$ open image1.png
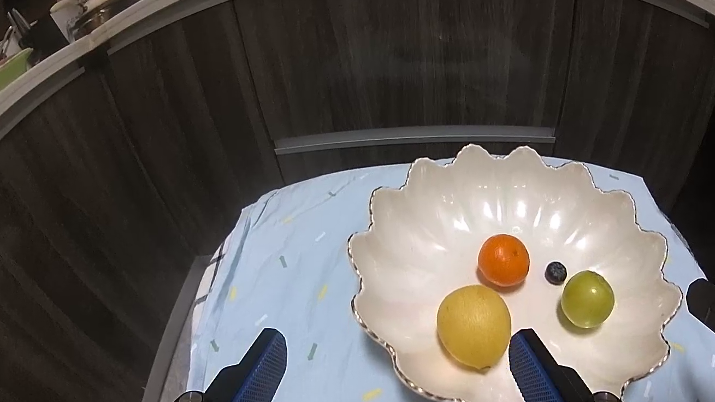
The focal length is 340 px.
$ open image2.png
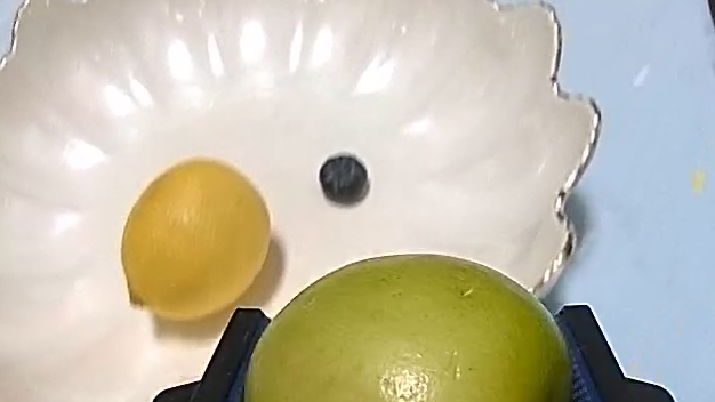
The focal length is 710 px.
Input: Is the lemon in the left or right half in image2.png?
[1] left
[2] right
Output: 1
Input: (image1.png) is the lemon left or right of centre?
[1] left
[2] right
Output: 2
